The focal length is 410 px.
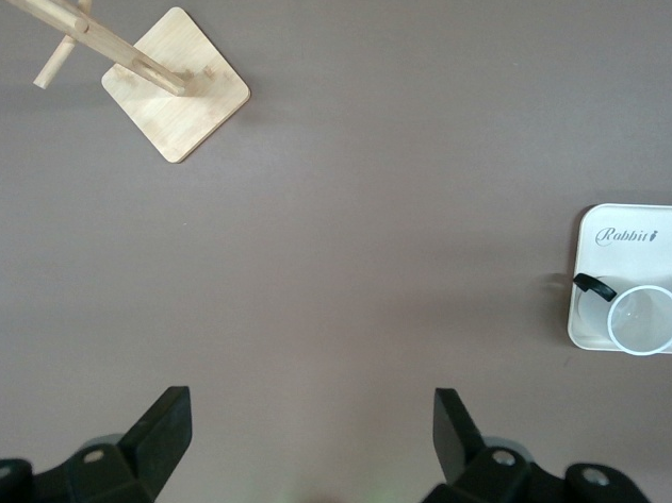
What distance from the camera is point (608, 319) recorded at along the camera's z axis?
540mm

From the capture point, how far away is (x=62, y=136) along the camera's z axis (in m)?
0.623

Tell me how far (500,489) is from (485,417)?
2.068 ft

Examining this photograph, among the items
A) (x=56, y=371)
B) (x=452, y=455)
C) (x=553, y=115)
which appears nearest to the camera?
(x=452, y=455)

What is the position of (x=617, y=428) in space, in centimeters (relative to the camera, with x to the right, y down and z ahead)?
(44.6, 28.0, 64.4)

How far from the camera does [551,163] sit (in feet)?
1.952

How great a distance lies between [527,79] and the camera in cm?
58.1

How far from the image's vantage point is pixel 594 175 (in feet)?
1.952

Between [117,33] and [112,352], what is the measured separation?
488 mm

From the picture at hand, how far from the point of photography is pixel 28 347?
66.9 centimetres

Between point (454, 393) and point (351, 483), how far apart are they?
2.074 ft

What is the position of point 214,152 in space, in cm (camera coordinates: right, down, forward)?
(-18.1, -14.7, 61.5)

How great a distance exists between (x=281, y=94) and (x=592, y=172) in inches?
18.35

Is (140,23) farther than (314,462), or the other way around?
(314,462)

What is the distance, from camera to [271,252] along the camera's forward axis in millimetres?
631

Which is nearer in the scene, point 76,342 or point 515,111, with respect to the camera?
point 515,111

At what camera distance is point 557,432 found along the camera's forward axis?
64.9 centimetres

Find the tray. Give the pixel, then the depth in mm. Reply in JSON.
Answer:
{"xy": [622, 235], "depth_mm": 601}
